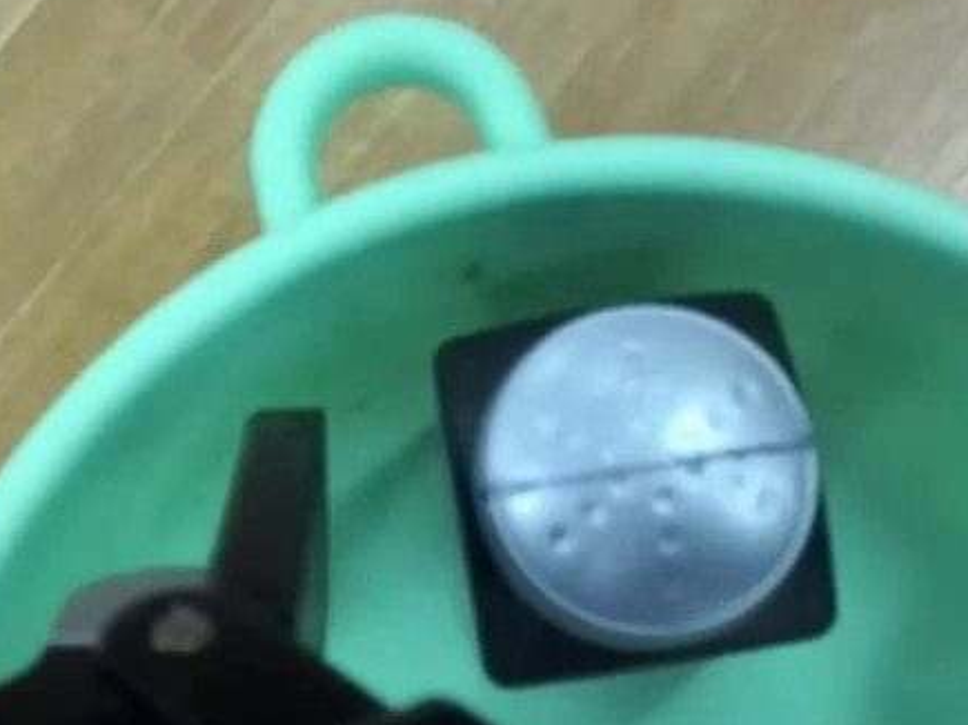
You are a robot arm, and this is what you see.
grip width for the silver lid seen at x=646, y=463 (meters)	0.033
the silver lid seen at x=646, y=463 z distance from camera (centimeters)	15.9
